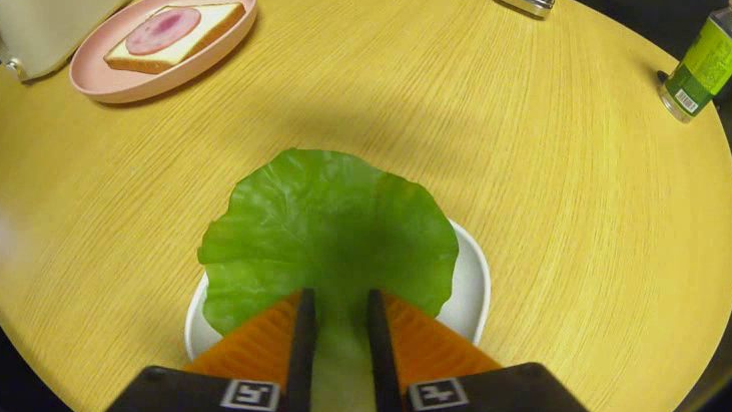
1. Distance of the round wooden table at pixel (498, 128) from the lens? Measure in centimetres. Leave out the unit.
22
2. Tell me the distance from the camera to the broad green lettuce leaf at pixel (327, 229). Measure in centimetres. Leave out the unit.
16
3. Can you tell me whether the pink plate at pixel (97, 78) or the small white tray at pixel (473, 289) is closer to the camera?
small white tray
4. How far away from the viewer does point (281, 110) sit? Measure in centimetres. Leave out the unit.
23
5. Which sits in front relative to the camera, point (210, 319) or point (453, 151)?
point (210, 319)
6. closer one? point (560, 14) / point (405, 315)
point (405, 315)
